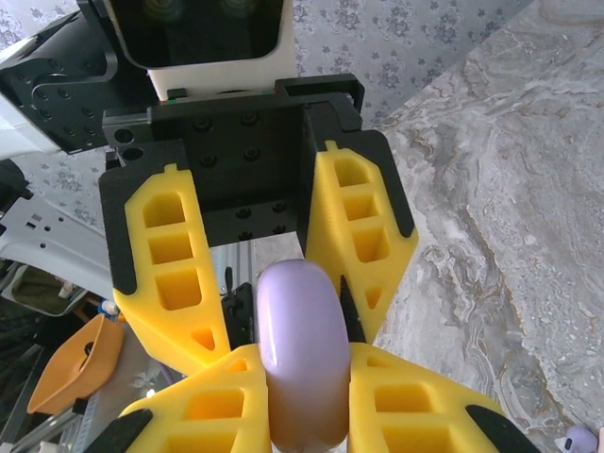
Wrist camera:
**Question:** nearer the camera? point (545, 189) or point (502, 121)
Tell me briefly.
**Answer:** Point (545, 189) is closer to the camera.

**Question:** Farther one, point (200, 293) or point (362, 57)? Tell me briefly.
**Answer:** I'd go with point (362, 57).

**Question:** Which sits further from the lens, point (509, 309) or point (369, 170)? Tell me briefly.
**Answer:** That would be point (509, 309).

**Question:** Estimate the distance that separates point (545, 189) and point (509, 309). Tell me briefly.
**Answer:** approx 0.135 m

**Question:** please estimate depth for point (404, 389)
Tell me briefly.
**Answer:** Looks like 0.071 m.

**Question:** How far from point (200, 293) is point (369, 170)? Tell me briefly.
**Answer:** About 0.063 m, straight-line.

